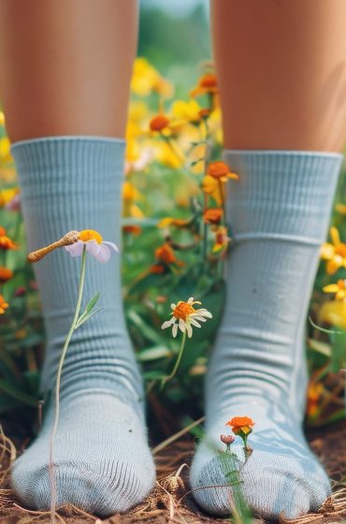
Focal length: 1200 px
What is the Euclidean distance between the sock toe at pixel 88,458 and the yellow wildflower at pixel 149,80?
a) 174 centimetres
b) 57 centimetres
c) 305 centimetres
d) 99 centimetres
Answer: b) 57 centimetres
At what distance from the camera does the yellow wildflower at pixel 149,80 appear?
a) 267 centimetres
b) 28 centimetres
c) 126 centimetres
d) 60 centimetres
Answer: c) 126 centimetres
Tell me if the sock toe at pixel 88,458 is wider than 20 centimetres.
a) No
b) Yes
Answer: a) No
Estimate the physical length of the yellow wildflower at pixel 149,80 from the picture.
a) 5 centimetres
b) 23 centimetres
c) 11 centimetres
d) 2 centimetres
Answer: a) 5 centimetres
